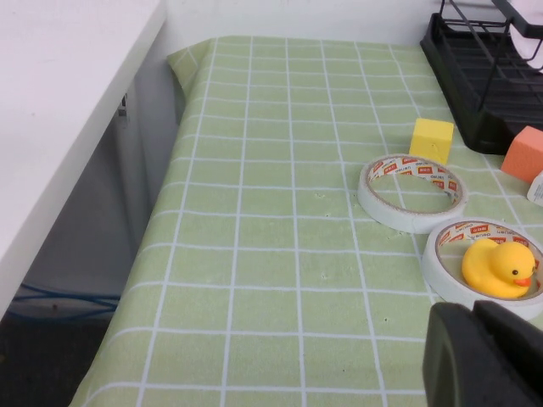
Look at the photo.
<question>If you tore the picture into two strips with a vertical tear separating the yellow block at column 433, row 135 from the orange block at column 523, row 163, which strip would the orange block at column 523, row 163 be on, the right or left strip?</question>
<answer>right</answer>
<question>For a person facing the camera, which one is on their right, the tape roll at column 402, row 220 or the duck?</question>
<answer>the tape roll</answer>
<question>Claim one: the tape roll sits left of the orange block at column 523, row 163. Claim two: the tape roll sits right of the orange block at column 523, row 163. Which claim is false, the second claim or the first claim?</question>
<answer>the second claim</answer>
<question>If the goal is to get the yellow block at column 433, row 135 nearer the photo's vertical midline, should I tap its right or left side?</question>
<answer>right</answer>
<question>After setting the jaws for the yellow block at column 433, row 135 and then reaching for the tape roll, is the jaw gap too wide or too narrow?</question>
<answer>too narrow</answer>
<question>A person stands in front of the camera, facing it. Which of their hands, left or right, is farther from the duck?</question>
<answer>right</answer>
